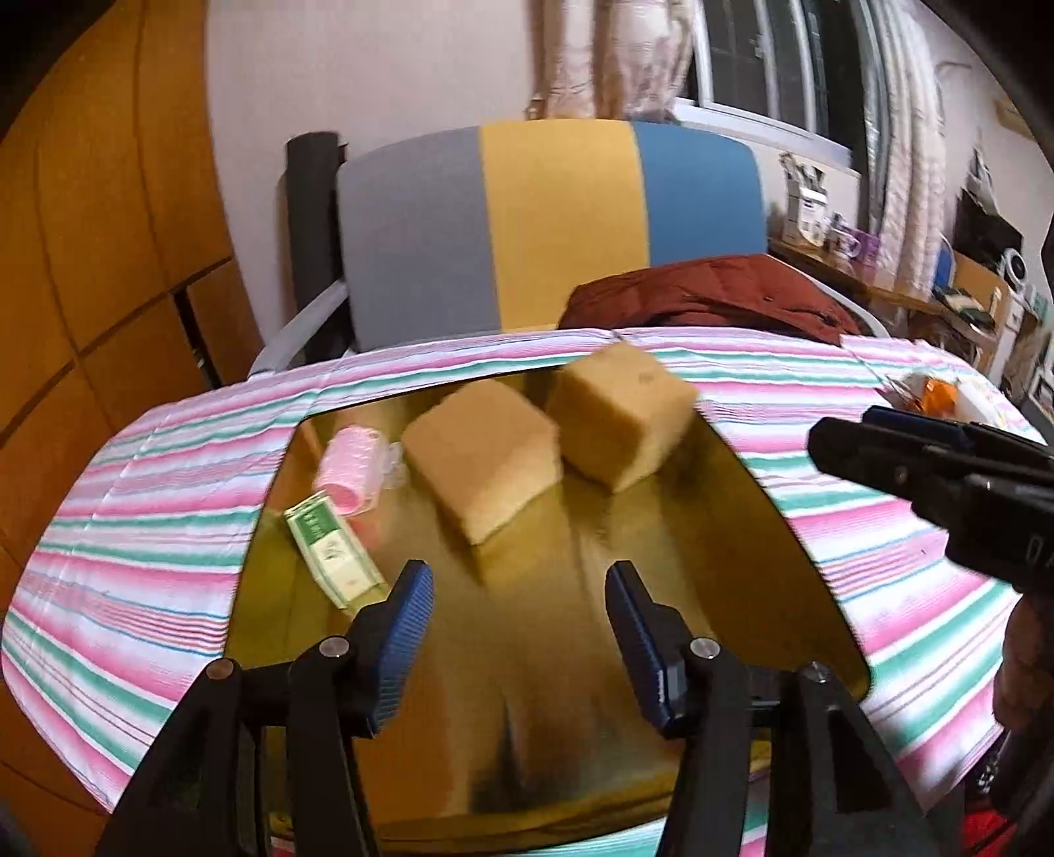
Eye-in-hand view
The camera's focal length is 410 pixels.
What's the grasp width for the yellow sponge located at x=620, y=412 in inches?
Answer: 3
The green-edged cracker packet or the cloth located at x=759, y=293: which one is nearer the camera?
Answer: green-edged cracker packet
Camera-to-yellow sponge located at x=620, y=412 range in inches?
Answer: 8
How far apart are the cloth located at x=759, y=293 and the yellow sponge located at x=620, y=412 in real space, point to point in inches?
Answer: 17
